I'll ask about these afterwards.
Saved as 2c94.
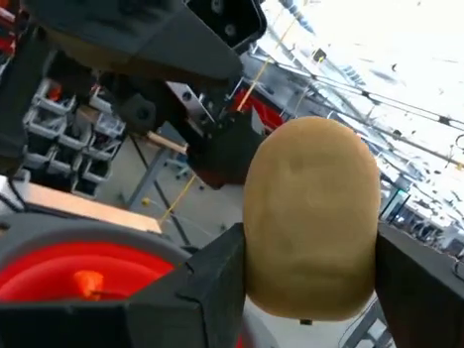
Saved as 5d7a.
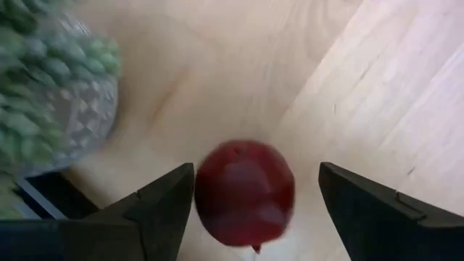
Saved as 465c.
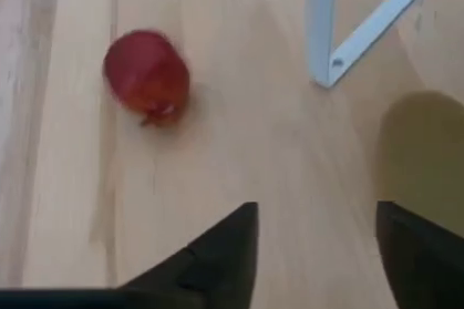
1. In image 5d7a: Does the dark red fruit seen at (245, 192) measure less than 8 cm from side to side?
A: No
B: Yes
B
